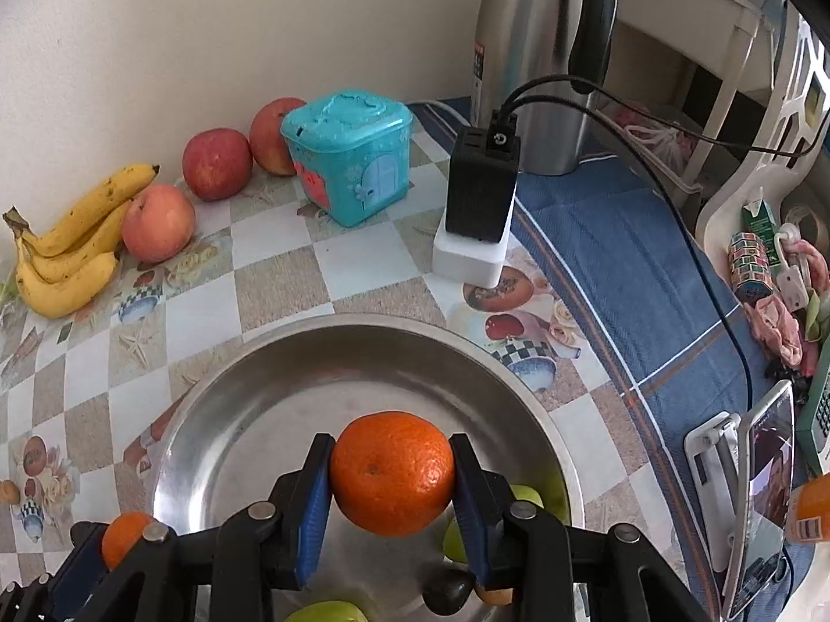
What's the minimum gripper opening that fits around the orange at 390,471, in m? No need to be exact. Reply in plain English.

A gripper closing on the orange at 390,471 needs an opening of about 0.04 m.

